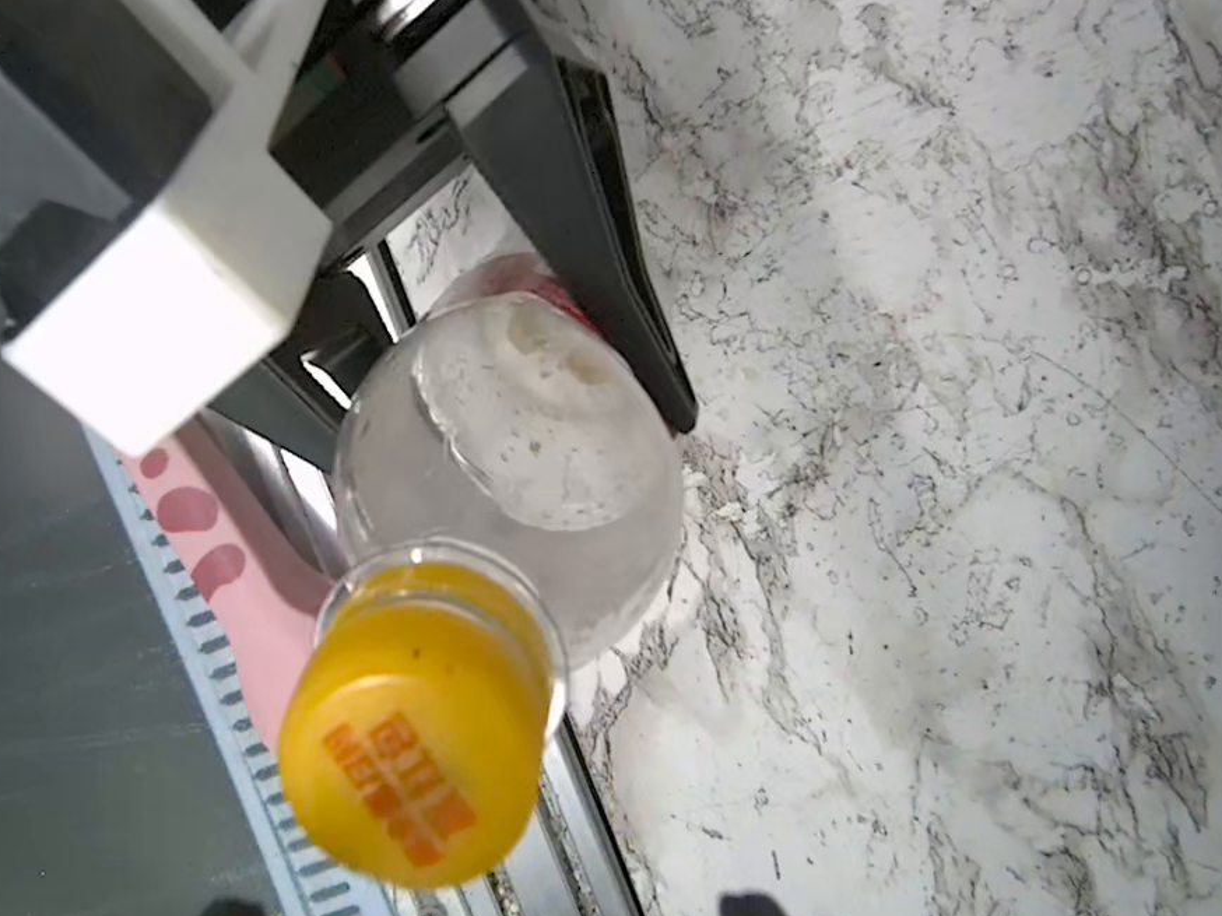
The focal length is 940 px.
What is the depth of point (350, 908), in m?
0.374
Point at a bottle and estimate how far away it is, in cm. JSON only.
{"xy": [505, 462], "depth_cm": 15.3}
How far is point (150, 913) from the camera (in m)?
0.379
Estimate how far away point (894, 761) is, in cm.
35.7
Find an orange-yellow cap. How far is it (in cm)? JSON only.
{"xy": [413, 741], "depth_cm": 9.5}
